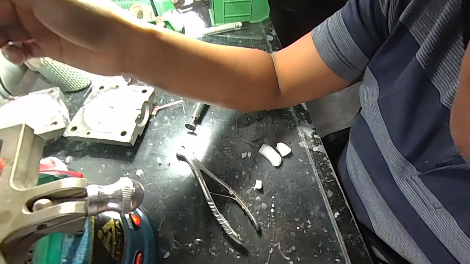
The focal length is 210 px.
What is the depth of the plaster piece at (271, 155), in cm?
36.6
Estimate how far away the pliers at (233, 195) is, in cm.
33.5
